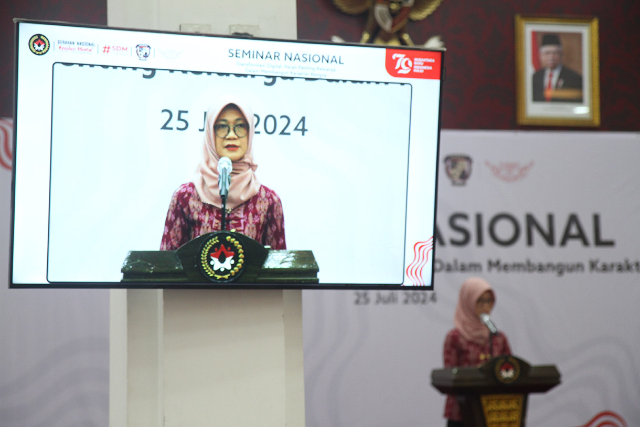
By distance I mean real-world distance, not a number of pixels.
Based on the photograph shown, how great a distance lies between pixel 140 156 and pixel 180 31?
0.43 m

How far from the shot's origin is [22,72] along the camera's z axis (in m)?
3.59

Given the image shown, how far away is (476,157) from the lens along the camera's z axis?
8.23 meters

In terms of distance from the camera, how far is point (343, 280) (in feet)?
12.9

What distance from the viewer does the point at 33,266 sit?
355cm

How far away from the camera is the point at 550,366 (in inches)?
212

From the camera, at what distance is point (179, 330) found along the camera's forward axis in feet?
12.8

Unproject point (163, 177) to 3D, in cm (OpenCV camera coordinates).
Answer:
(-44, -10, 377)

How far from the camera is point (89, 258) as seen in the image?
362 cm

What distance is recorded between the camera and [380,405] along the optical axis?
25.5 ft

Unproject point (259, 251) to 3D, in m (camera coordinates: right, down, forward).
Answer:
(-0.17, 0.11, 3.71)

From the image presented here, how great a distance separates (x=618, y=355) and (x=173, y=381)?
16.2 feet

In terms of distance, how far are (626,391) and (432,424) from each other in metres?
1.30

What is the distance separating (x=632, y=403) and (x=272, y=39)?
5.09 m

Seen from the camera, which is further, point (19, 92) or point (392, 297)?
point (392, 297)

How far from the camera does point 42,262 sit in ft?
11.7

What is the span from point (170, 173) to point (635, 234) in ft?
17.2

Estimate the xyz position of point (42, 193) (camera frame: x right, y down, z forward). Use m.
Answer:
(-0.75, -0.05, 3.60)

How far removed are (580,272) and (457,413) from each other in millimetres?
2373

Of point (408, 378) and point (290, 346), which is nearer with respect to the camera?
point (290, 346)

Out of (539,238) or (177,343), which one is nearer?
(177,343)
